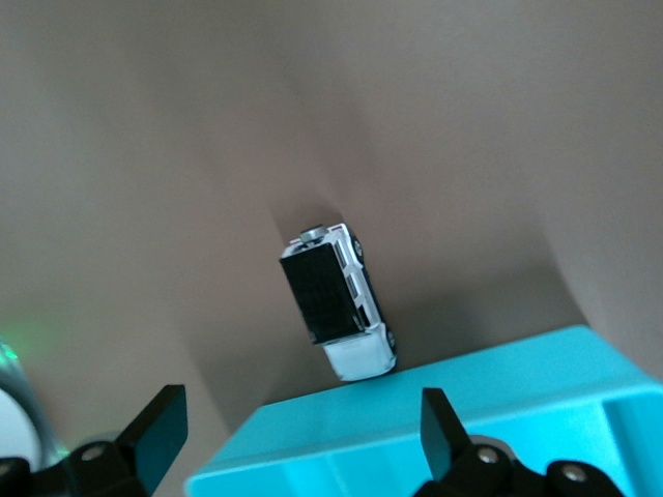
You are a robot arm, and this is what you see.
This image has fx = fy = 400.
Is the point at (545, 380) located more distant from the camera compared to the point at (640, 349)? no
Estimate how far the point at (89, 87) lies from the point at (440, 295) in the physical scene. In centimeters, please. 32.5
The point at (89, 87) — depth in centimeters? 32.3
Tell me how far into the scene the point at (440, 295) sits, measured from the camera. In centimeters, please. 29.7
Figure out whether the point at (450, 408) or the point at (33, 308) is nearer the camera. point at (450, 408)
